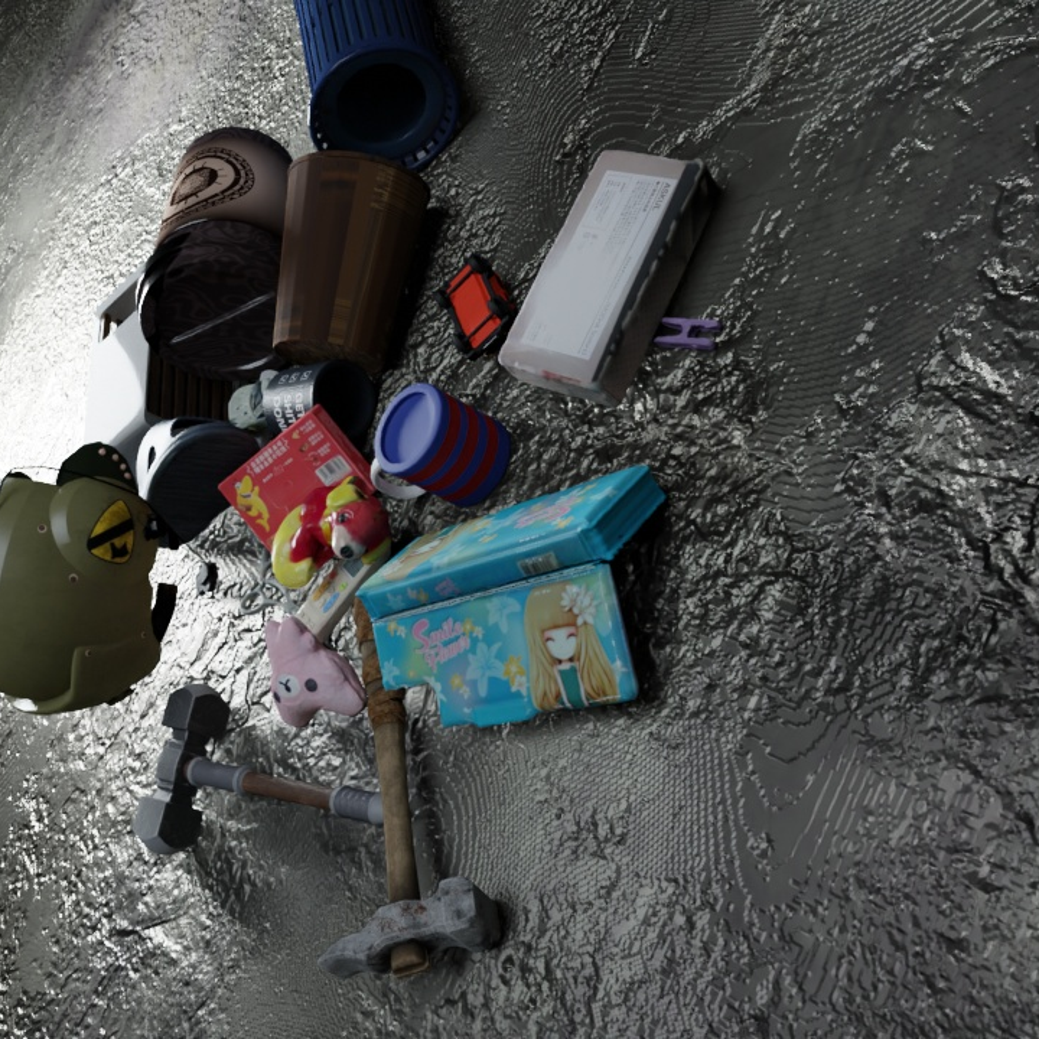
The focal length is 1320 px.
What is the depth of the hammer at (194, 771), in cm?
108.8
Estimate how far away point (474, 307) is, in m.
1.051
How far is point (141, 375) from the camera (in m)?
1.349
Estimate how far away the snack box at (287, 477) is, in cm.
117.0
